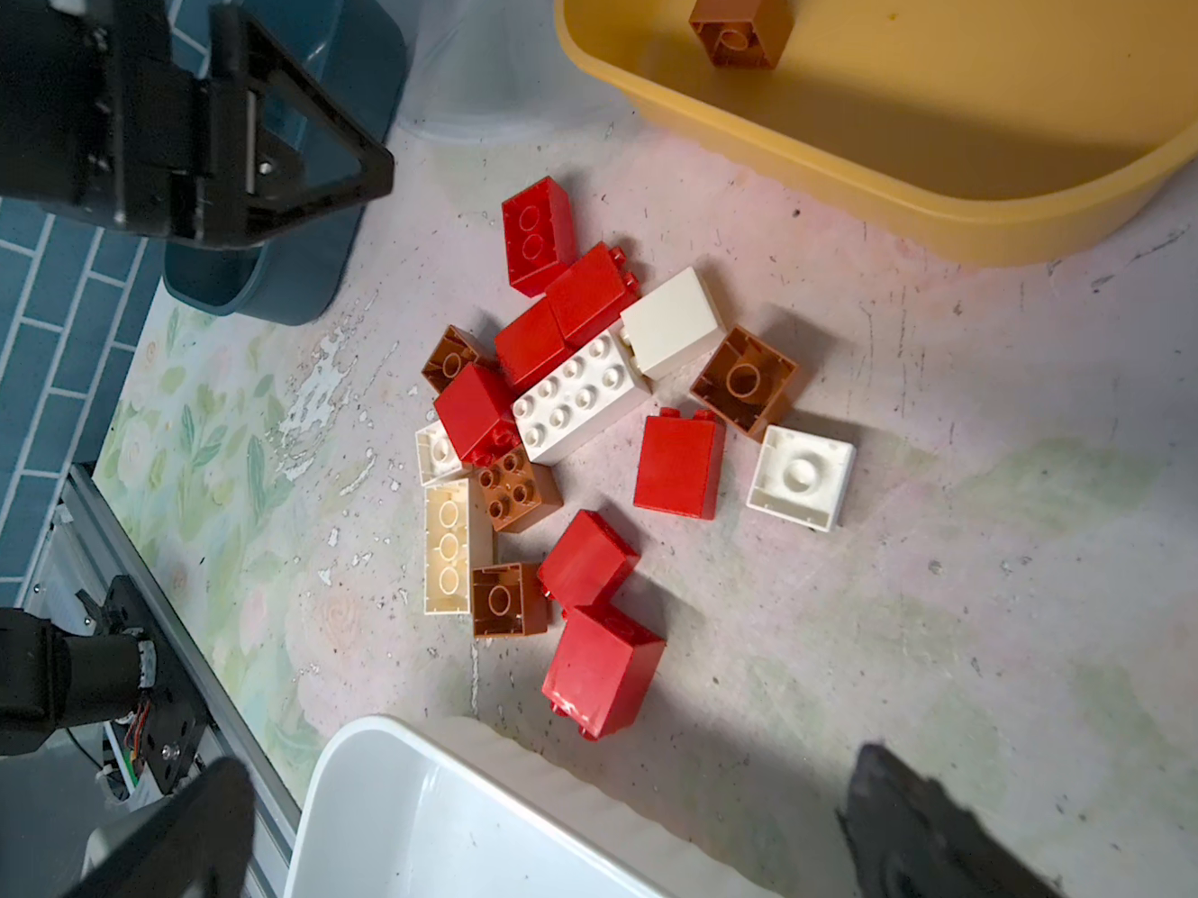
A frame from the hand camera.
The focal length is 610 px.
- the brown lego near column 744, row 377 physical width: 4cm.
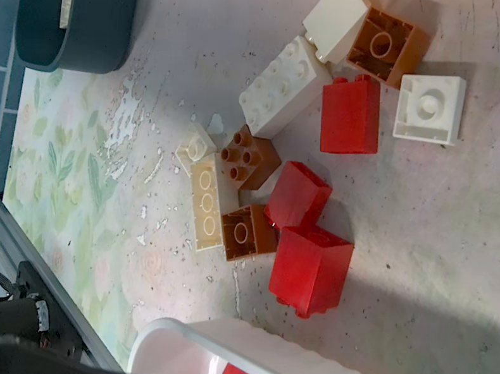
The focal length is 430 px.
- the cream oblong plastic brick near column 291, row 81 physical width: 4cm.
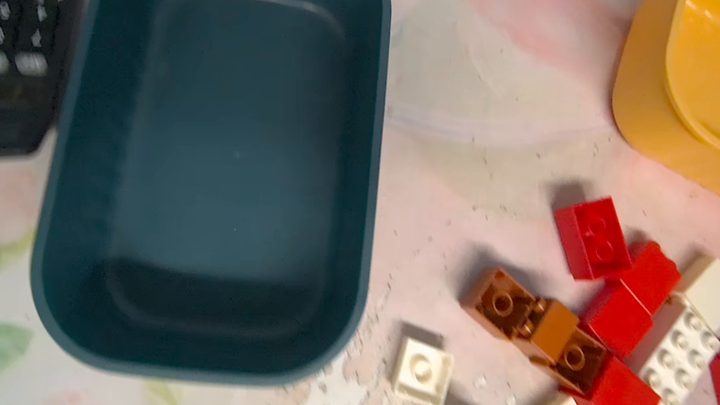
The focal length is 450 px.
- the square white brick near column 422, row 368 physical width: 4cm.
